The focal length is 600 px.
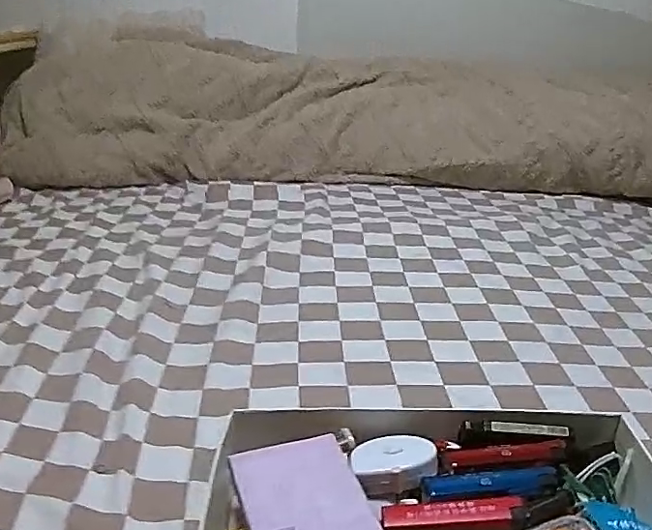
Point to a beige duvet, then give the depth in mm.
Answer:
(419, 137), 1054 mm

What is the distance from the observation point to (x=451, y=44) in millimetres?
1273

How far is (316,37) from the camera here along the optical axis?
1275 millimetres

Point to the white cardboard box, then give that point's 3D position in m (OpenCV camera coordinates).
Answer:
(216, 515), at (-0.060, 0.130, 0.291)

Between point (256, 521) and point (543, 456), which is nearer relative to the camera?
point (256, 521)

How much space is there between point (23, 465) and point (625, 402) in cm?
49.2

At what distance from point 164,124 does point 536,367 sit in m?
0.778

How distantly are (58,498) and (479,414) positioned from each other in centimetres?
28.8

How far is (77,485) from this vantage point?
362mm

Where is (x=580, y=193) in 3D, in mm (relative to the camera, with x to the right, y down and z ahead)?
(465, -155, 1043)

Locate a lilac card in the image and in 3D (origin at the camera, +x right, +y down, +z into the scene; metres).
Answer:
(303, 500), at (-0.013, 0.122, 0.294)

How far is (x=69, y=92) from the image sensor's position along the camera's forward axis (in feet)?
3.346

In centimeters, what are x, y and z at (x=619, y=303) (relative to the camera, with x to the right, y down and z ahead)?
(34.6, 2.9, 64.8)

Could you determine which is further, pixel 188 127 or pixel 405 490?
pixel 188 127

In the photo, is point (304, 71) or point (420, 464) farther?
point (304, 71)

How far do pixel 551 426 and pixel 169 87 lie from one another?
0.914 metres

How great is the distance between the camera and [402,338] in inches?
21.77

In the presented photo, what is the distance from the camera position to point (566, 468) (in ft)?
1.115

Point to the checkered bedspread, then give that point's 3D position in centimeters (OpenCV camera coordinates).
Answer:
[80,321], at (-25.2, 4.6, 57.7)

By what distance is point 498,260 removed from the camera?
2.422 ft

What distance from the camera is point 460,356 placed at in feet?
1.721
